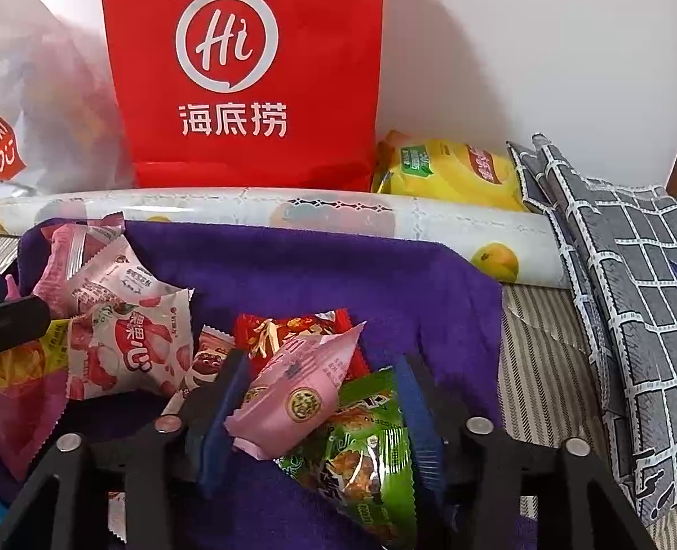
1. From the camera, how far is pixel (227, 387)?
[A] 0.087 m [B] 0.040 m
[A]
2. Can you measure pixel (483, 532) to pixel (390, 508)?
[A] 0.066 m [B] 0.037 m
[A]
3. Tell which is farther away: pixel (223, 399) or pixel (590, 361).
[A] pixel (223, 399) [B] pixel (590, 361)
[B]
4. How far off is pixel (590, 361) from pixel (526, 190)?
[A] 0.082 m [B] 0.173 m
[B]
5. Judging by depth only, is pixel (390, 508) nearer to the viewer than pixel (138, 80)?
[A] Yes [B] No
[A]
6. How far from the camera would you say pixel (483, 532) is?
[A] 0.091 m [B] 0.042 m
[B]
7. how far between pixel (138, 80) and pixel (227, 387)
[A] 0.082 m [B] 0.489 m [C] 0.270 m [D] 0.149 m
[C]
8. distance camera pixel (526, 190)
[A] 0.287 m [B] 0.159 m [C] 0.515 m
[A]
